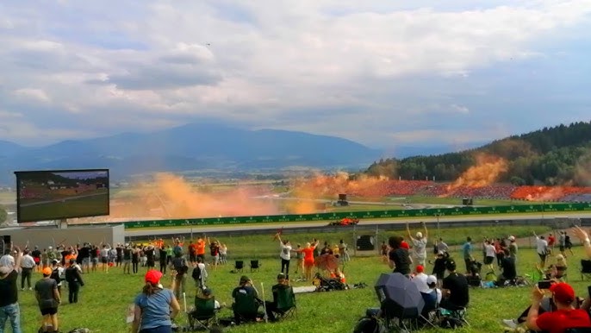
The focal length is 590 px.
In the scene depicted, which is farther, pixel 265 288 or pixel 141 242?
pixel 141 242

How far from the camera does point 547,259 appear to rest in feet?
92.4

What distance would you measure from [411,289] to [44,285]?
8.08 meters

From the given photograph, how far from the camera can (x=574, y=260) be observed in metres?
28.6

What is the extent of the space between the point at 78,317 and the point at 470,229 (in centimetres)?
4131

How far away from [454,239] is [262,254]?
16.9 metres

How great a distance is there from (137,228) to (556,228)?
42263 millimetres

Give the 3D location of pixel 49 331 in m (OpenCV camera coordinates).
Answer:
(-4.59, 3.08, 11.02)

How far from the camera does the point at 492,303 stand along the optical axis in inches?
559

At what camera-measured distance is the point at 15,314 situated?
1094 cm

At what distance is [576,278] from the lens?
21000 mm

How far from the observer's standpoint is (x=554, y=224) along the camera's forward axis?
52.1m

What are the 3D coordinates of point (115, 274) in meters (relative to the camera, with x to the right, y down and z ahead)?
(-8.57, 5.14, 28.02)

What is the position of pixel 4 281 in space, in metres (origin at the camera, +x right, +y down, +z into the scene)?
(-5.28, 2.09, 10.70)

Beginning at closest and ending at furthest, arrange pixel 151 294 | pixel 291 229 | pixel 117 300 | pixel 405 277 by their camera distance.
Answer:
pixel 151 294, pixel 405 277, pixel 117 300, pixel 291 229

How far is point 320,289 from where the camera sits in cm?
1862

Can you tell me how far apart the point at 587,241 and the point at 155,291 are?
6.11m

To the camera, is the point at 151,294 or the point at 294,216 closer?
the point at 151,294

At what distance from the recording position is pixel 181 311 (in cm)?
1558

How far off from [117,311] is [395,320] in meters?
9.48

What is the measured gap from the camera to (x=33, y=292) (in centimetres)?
2181

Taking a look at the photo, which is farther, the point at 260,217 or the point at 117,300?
the point at 260,217

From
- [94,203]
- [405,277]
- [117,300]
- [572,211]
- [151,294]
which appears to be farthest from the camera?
[572,211]
